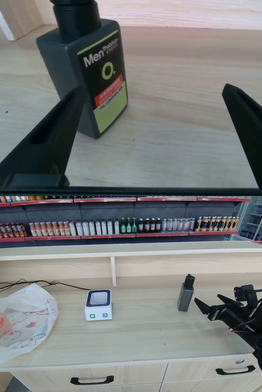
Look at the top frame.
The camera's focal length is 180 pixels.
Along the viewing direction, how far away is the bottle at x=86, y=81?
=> 150 millimetres
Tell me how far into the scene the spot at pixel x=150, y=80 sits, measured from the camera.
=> 266 millimetres
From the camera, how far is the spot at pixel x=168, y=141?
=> 186 millimetres
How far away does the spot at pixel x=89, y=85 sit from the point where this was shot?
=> 154 millimetres
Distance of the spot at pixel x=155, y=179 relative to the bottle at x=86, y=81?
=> 105 millimetres
